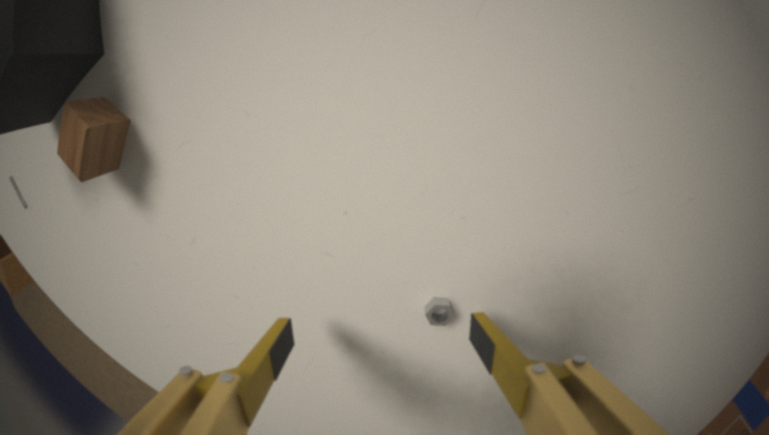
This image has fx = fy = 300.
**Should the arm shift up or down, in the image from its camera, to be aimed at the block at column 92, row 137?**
Up

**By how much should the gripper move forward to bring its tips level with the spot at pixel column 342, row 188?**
Approx. 0.9 centimeters

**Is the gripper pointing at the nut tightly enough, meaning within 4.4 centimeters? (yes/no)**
Yes

